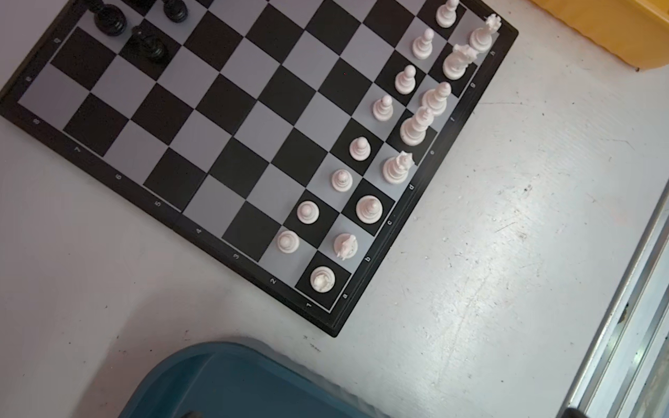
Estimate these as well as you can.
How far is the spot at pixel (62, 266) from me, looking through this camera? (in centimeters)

28.4

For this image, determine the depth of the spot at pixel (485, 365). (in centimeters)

28.1

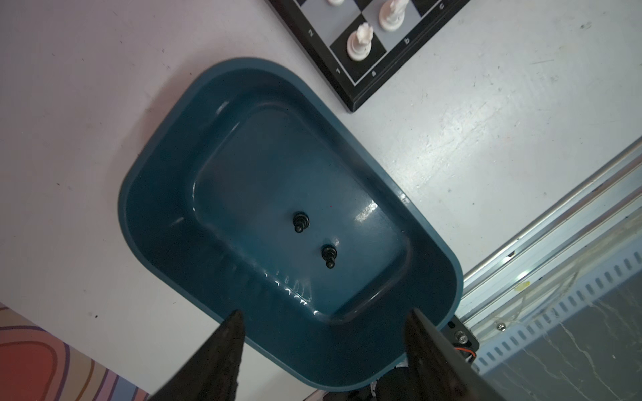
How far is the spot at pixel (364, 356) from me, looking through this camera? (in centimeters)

21.5

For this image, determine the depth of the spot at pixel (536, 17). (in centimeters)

18.2

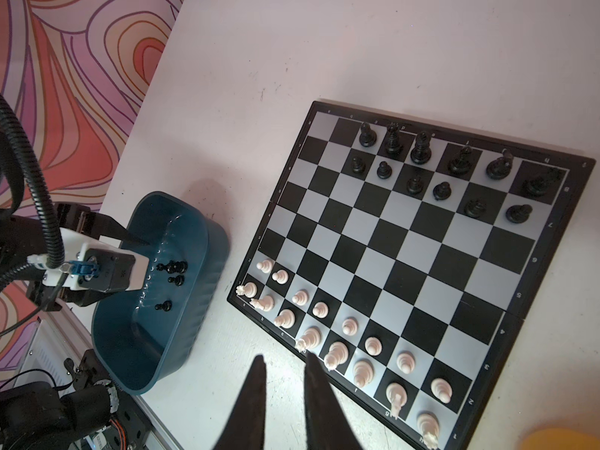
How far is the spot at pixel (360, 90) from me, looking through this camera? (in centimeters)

34.3

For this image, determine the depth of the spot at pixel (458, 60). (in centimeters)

30.5

